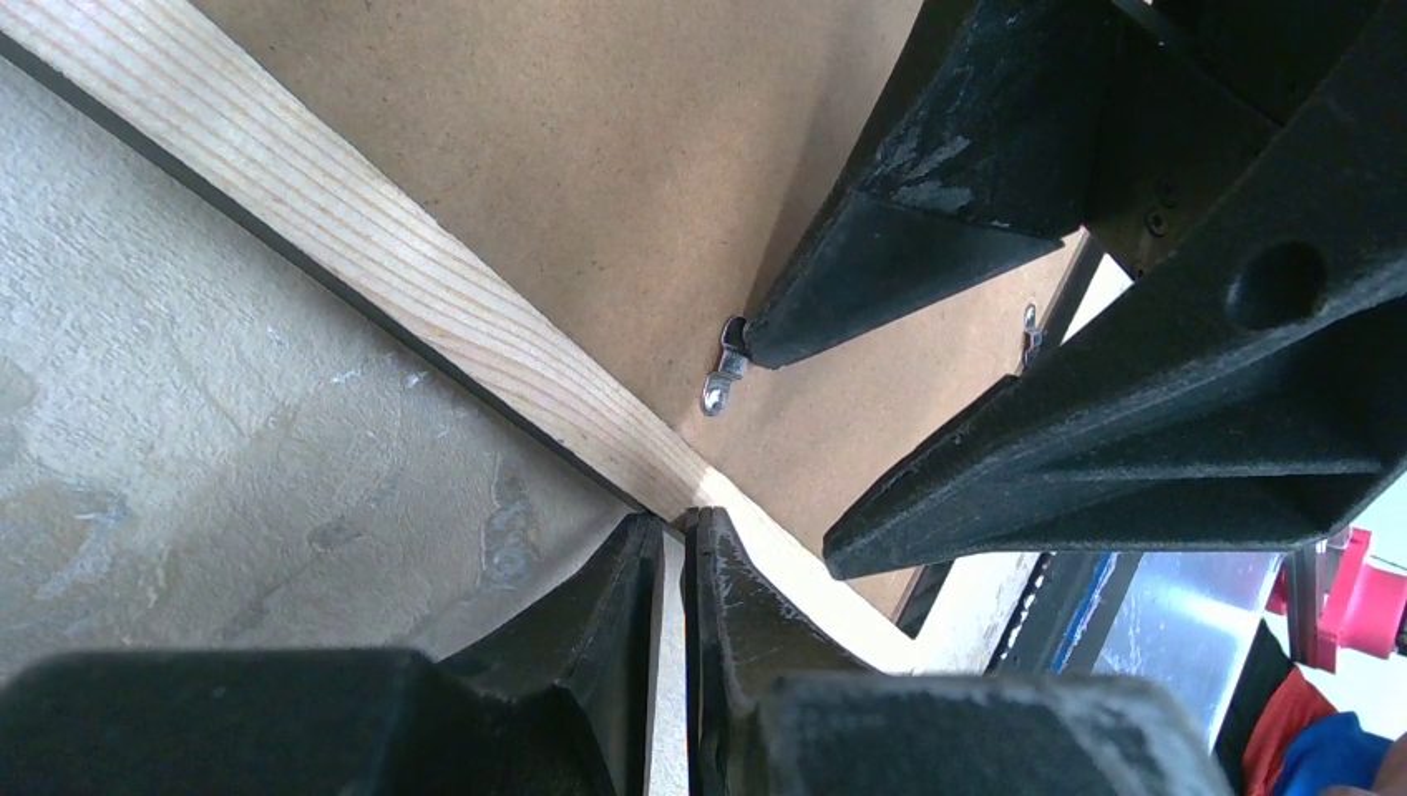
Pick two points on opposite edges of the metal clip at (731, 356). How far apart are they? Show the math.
Real span ≈ 2.2 cm
Endpoints: (711, 415), (744, 320)
Apparent span = sqrt((744 - 711)^2 + (415 - 320)^2) = 101 px
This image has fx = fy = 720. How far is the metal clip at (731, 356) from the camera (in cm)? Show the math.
Distance = focal length * real span / apparent span = 720 * 2.2 / 101 = 15.7 cm
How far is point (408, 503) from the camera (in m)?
0.128
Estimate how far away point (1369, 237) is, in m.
0.064
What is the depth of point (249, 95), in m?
0.094
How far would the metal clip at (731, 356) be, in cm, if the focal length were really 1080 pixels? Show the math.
Distance = focal length * real span / apparent span = 1080 * 2.2 / 101 = 23.5 cm
